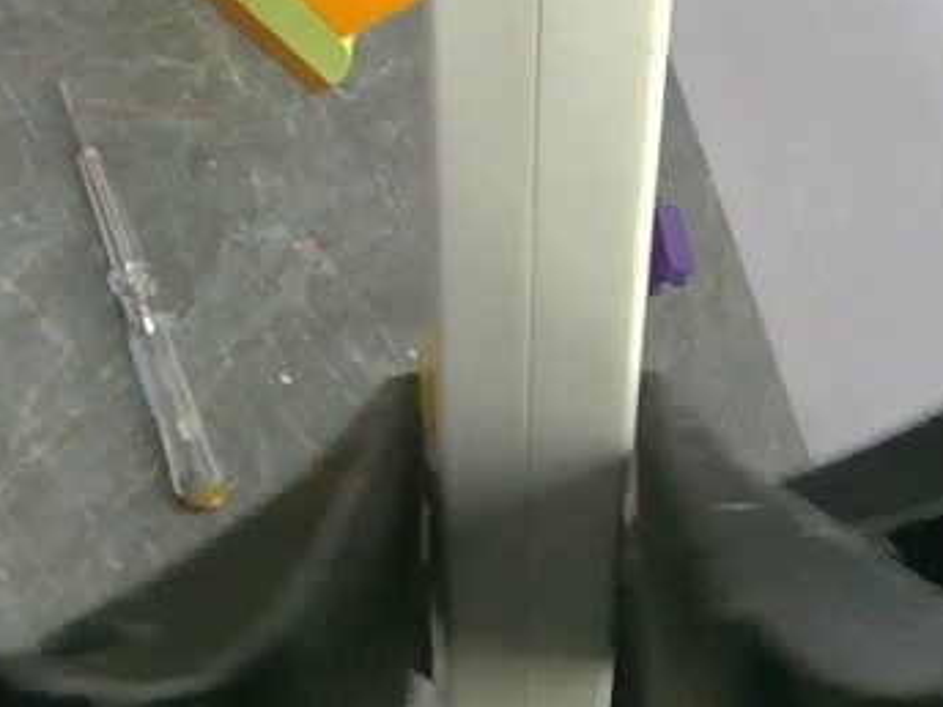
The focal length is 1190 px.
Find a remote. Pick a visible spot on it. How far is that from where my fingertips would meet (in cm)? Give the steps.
Where the fingertips would meet: at (527, 404), depth ≈ 14.9 cm
Remote: at (546, 143), depth ≈ 9.8 cm
Ahead = object depth − fingertip depth = 9.8 − 14.9 = -5.1 cm
Right of the fingertips ≈ 0.2 cm
Down from the fingertips ≈ -2.8 cm
Total distance = √(ahead² + right² + down²) = √((-5.1)² + 0.2² + (-2.8)²) = 5.8 cm
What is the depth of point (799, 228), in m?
0.811
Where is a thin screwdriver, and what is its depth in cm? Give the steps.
Position in the image: (143, 335)
Edge pixels: (77, 151), (210, 511)
Span in pixels = √((210 − 77)² + (511 − 151)²) = 384 px
Actual span ≈ 11.2 cm
Distance from the camera = focal length × actual span ÷ span in pixels = 1190 × 11.2 ÷ 384 = 34.7 cm
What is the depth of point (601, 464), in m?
0.115
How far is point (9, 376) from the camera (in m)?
0.307
